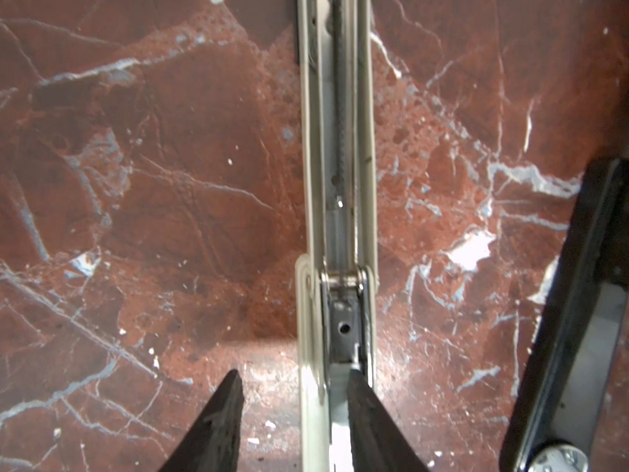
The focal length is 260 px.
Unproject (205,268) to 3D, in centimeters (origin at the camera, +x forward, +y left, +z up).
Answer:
(11.6, 4.9, -1.4)

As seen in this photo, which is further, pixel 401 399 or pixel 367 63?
pixel 401 399

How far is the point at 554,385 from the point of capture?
0.417 ft

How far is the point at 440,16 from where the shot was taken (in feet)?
0.374

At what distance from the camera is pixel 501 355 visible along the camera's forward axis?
13.3cm

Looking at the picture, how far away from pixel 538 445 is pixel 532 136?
13.0 centimetres

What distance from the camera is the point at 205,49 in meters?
0.107

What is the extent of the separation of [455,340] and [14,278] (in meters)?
0.204

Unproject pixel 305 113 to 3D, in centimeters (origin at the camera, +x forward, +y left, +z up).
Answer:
(10.9, 0.4, 4.7)

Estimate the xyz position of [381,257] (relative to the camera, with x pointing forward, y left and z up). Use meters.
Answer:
(0.122, -0.029, -0.009)

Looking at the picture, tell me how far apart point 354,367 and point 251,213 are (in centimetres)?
7.0

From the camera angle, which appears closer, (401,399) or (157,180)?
(157,180)

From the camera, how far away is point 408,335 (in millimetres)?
127

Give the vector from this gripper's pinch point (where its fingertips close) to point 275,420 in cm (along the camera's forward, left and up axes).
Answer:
(3.2, 1.1, -3.2)

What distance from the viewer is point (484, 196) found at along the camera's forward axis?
124 mm

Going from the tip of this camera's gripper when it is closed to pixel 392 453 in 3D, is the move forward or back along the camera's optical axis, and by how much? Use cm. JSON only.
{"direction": "back", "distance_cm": 3.2}

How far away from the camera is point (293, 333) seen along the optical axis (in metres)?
0.122

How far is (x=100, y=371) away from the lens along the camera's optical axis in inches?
4.58

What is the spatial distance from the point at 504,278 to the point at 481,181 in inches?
1.68

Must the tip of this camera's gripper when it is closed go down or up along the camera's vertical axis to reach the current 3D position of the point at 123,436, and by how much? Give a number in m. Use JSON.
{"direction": "down", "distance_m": 0.040}

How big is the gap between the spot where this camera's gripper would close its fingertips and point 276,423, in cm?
4.8

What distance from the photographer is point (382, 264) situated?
123 millimetres

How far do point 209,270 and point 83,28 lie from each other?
10.7cm

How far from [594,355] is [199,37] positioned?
8.25 inches
